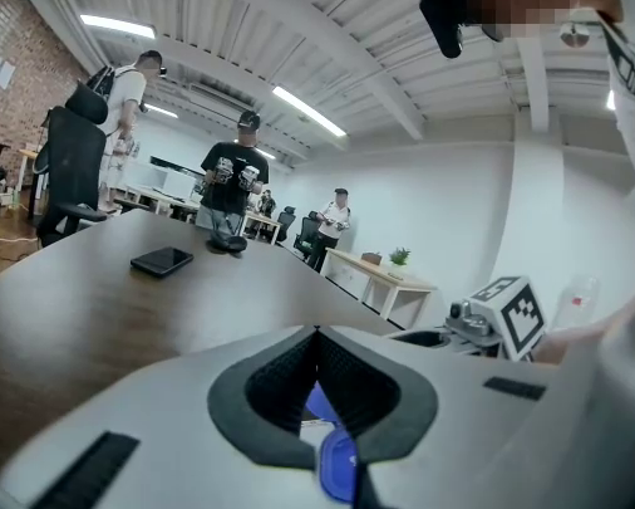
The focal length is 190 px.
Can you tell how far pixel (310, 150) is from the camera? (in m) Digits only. 4.65
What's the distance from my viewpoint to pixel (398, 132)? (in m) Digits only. 2.58
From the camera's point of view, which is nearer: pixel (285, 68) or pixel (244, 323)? pixel (244, 323)
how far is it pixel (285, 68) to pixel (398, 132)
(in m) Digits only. 2.03
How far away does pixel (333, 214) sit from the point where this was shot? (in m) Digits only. 2.97
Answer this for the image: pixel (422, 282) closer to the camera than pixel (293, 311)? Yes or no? no
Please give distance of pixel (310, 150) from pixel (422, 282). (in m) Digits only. 4.34
